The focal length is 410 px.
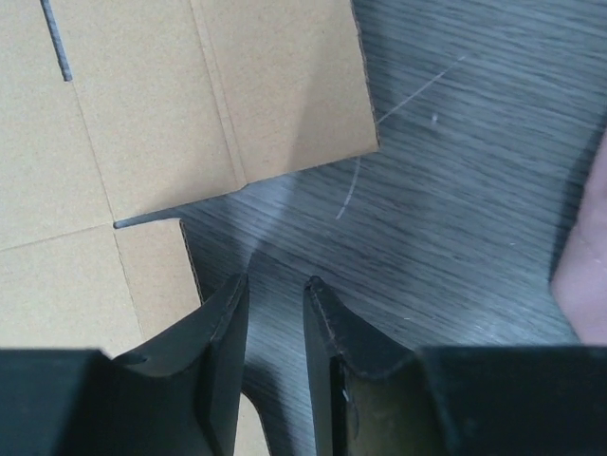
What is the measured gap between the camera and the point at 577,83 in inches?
4.65

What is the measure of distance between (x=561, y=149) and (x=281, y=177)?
0.282 feet

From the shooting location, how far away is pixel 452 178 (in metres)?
0.131

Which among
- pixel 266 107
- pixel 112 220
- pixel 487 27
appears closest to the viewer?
pixel 487 27

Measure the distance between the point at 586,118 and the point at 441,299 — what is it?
0.221ft

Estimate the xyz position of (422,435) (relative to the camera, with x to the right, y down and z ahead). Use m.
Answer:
(0.011, 0.019, 0.038)

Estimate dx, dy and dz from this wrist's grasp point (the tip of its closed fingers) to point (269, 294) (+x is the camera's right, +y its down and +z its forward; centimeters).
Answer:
(-0.2, 0.6, 0.7)

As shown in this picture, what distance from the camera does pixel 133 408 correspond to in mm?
45

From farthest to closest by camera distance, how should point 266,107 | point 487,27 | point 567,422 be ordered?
point 266,107
point 487,27
point 567,422

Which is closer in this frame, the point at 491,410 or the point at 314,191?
the point at 491,410

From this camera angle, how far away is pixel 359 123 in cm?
13.3

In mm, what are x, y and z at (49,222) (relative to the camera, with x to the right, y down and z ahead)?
(-108, -2, 168)

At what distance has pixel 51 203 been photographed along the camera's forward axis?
0.166m

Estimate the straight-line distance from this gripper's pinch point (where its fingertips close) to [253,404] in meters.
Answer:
0.057

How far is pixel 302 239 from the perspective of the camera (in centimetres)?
14.8

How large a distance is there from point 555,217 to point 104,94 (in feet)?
0.522

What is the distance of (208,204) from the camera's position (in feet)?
0.510

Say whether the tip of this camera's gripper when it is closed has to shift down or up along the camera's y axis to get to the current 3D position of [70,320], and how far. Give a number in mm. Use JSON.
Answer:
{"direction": "down", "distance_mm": 22}

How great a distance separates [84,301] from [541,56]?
189 mm

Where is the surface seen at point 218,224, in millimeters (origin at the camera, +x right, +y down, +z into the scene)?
(-33, -1, 156)

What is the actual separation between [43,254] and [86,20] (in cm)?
9.8

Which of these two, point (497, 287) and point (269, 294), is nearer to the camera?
point (497, 287)

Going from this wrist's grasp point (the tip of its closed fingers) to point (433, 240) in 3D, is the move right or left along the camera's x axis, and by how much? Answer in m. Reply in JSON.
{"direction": "right", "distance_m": 0.054}

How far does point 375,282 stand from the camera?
0.144 meters

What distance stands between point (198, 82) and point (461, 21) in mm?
86

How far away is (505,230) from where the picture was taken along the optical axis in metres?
0.130

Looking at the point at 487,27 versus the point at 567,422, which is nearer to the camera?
the point at 567,422
